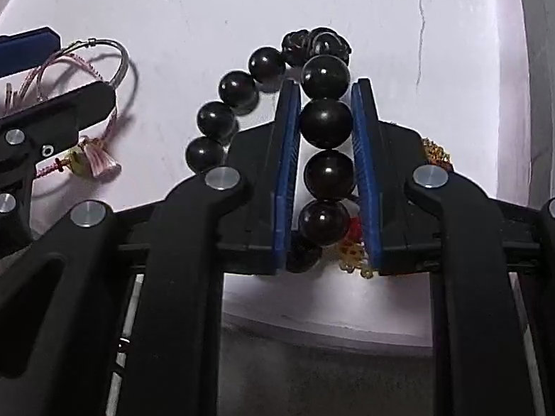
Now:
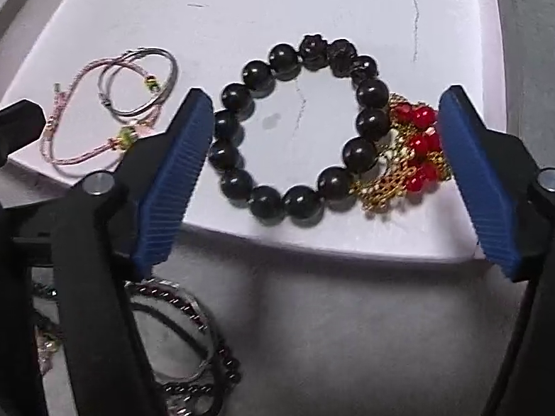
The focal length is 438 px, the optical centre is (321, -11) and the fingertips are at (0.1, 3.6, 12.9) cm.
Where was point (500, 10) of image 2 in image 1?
[526, 23]
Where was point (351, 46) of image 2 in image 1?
[339, 41]
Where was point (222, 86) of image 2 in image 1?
[197, 107]
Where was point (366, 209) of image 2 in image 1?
[355, 268]
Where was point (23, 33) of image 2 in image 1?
out of view
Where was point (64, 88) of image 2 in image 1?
[15, 88]
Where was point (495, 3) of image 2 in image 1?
[520, 14]
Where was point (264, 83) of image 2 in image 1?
[246, 98]
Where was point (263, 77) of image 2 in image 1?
[245, 92]
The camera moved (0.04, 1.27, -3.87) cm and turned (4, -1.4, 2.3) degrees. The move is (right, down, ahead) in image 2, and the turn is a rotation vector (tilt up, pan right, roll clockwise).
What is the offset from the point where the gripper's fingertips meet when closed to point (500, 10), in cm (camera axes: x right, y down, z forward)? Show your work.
Same point in image 1: (526, 23)
Lens distortion: too large to triangulate
Depth ≈ 18.1 cm
Right of the camera ≈ 7.9 cm
Down from the camera ≈ 0.9 cm
From the fingertips = (right, down, depth) - fingertips = (7.9, 0.9, 18.1) - (0.1, 3.6, 12.9) = (7.8, -2.7, 5.2) cm
Would the fingertips close on that exact spot? no
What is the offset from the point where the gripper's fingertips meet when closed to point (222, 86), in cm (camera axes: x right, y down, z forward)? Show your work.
Same point in image 1: (197, 107)
Lens distortion: small
Corrected for the turn = (197, 107) rotated by (-4, 1.4, -2.3) degrees = (211, 144)
Disparity in y = 144 - 86 = 58 px
Pixels from centre = 144 - (-11) = 155 px
Depth = (focal length × move down - pixels from centre × move ahead) / disparity = (438 × 1.27 - 155 × (-3.87)) / 58 = (556.26 - (-599.85)) / 58 = 1156.11 / 58 = 19.9 cm
Right of the camera ≈ -4.7 cm
Down from the camera ≈ 4.6 cm
From the fingertips = (right, down, depth) - fingertips = (-4.7, 4.6, 19.9) - (0.1, 3.6, 12.9) = (-4.8, 1.0, 7.0) cm
Would the fingertips close on that exact spot? no
